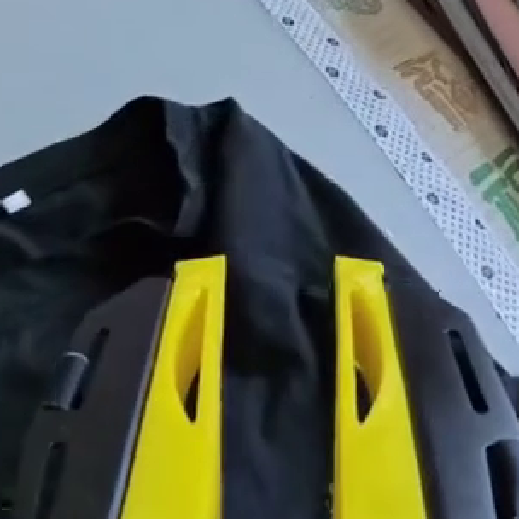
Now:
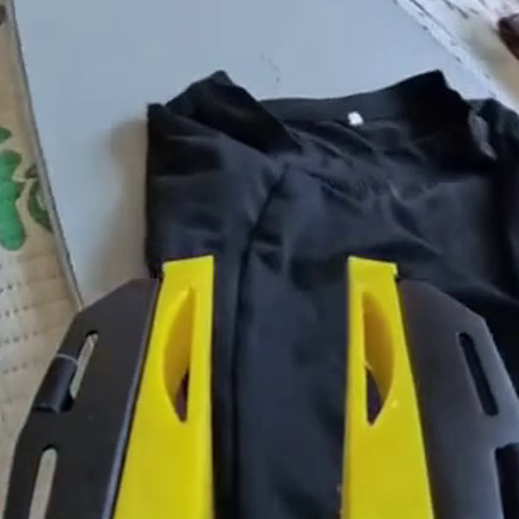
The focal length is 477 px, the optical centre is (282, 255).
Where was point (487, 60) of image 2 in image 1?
[347, 9]
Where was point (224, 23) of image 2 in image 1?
out of view
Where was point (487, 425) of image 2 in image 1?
on the gripper
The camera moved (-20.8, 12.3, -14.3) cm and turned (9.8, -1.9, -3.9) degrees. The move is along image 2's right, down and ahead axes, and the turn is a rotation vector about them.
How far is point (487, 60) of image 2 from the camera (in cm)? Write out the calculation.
In image 1: (347, 9)
Lens distortion: too large to triangulate
Depth ~ 63.6 cm
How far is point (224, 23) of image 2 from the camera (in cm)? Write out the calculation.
In image 1: out of view, so can't triangulate
Depth ~ 43.4 cm
